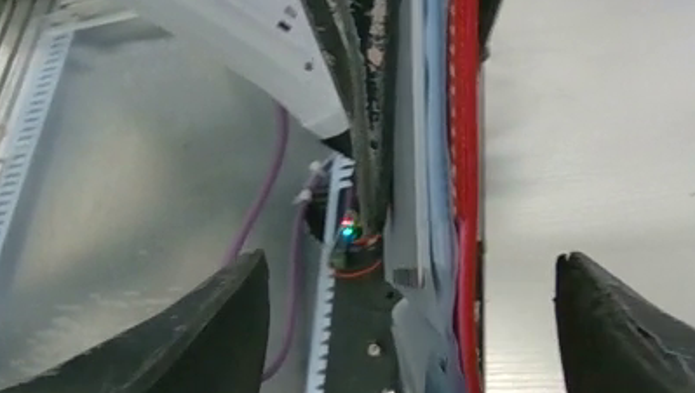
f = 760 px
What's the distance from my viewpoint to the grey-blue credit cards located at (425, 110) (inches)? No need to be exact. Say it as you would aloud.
Five inches

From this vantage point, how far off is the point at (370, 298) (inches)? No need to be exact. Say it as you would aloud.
Twenty-two inches

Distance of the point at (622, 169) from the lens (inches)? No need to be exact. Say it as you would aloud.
Twenty-one inches

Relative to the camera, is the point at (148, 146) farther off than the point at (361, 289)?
Yes

